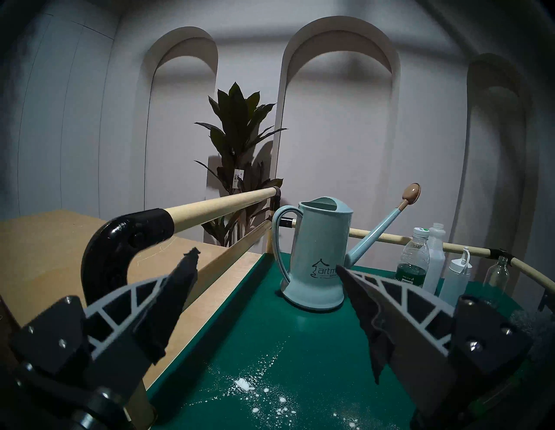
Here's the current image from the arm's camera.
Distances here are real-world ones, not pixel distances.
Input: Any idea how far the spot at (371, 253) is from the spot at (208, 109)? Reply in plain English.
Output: distance from the spot at (371, 253) to the spot at (208, 109) is roughly 1.726 m
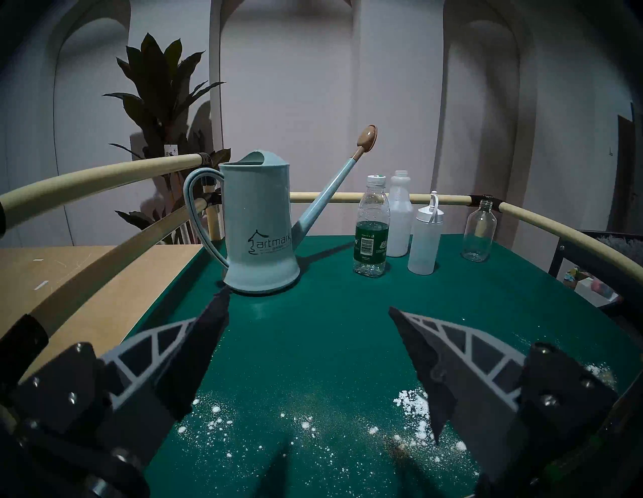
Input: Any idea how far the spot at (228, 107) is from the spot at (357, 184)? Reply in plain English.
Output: distance from the spot at (228, 107) to the spot at (357, 184) is roughly 0.906 m
